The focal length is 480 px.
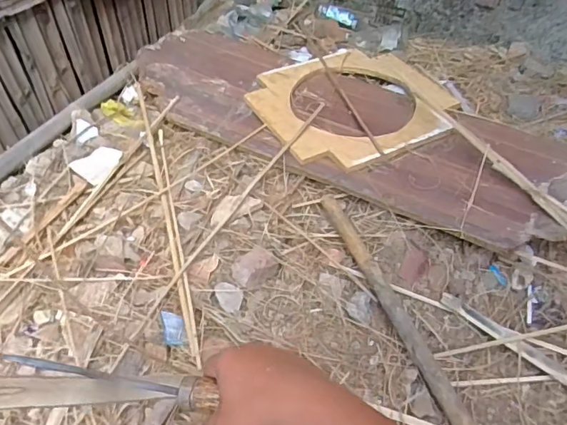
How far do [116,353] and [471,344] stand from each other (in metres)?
0.637

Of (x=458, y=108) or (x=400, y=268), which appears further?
(x=458, y=108)

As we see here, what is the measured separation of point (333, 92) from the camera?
4.284ft

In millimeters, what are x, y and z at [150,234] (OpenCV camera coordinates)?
(-283, 48, 1027)

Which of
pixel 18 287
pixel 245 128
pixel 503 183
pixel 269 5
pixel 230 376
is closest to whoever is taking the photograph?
pixel 230 376

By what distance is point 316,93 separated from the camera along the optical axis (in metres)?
1.298

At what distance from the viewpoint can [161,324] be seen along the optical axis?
87.8cm

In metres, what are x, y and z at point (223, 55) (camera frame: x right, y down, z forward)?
(-0.179, -0.474, 1.456)

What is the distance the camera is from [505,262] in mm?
1024

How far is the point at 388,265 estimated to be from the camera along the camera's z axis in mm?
1007

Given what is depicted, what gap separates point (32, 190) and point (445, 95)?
1036 mm

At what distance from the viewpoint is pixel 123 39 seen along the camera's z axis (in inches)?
53.94

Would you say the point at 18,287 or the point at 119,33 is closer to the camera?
the point at 18,287

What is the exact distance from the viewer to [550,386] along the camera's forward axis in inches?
32.52

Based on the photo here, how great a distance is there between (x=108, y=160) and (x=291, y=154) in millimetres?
435

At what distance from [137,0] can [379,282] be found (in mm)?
1052

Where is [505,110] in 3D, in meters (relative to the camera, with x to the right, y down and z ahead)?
(0.592, -0.273, 1.291)

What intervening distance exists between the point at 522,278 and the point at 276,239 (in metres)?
0.517

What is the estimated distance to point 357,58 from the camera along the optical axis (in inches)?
54.77

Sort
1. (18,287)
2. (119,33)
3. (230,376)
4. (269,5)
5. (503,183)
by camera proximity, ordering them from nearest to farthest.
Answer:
(230,376) < (18,287) < (503,183) < (119,33) < (269,5)

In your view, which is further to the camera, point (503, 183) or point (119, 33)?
point (119, 33)

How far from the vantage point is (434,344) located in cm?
88.6

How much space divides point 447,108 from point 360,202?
0.367m
